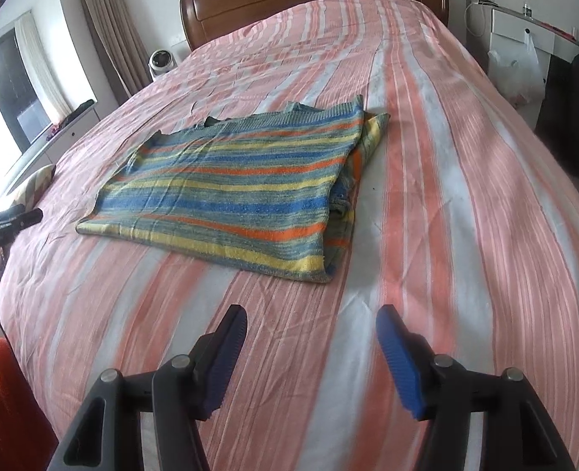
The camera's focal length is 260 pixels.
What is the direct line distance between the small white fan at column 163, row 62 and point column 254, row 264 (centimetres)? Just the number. 231.7
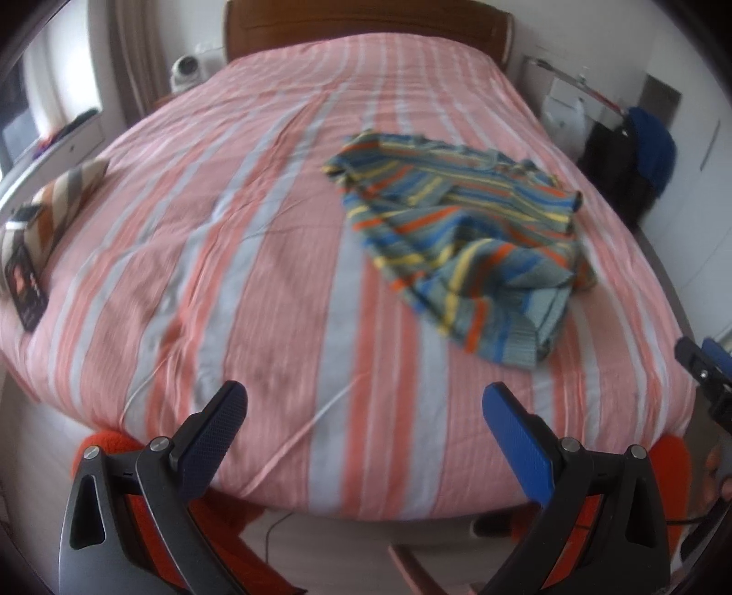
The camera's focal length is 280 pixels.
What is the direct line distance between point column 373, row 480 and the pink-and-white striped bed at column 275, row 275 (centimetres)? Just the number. 20.2
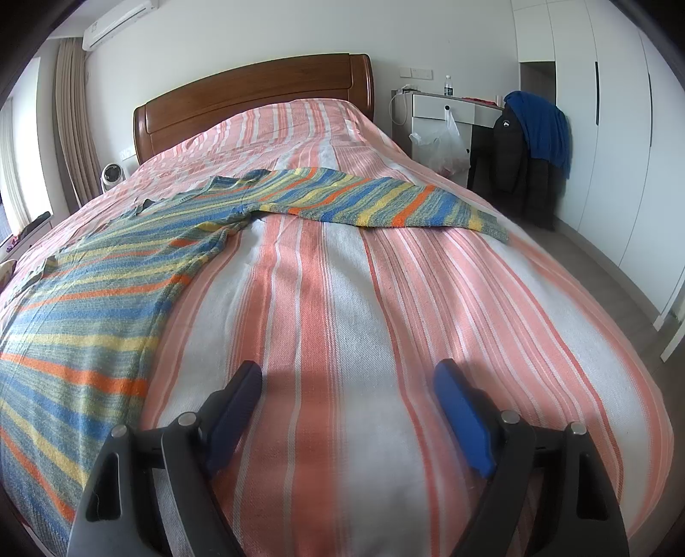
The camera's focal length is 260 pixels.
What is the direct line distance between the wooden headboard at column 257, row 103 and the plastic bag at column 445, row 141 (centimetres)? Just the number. 118.7
